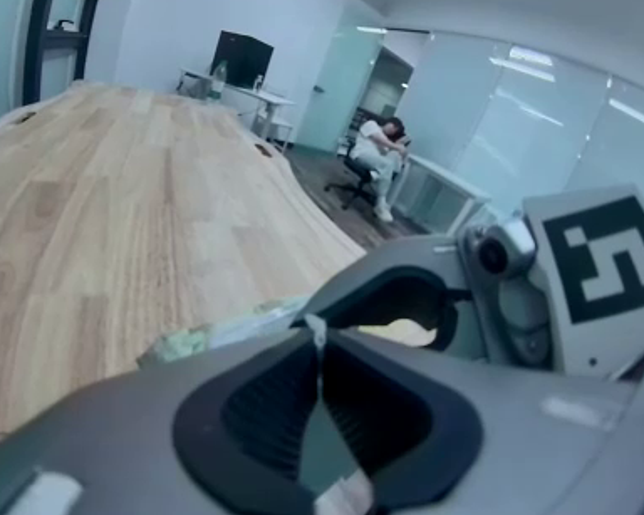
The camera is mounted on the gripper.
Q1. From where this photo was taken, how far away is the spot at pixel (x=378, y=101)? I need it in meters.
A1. 3.85 metres

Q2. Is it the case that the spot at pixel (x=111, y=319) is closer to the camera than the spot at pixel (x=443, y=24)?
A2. Yep

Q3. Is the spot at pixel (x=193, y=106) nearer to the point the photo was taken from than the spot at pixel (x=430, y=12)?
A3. Yep

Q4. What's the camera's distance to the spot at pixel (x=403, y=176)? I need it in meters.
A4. 2.57 metres

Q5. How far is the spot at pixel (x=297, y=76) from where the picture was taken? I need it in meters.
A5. 3.03 metres

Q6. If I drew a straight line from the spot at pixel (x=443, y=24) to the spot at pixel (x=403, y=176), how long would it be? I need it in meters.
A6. 2.37 metres

